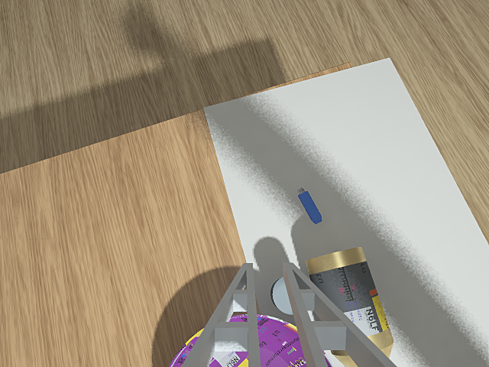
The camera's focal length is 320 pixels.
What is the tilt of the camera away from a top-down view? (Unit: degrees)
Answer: 18 deg
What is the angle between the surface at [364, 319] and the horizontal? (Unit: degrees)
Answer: 5 deg
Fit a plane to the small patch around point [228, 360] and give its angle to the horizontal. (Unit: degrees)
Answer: 0 deg
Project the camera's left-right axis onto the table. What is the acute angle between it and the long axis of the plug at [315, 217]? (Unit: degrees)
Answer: 65 deg
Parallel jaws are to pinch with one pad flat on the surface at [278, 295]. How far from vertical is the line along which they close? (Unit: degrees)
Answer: 0 deg
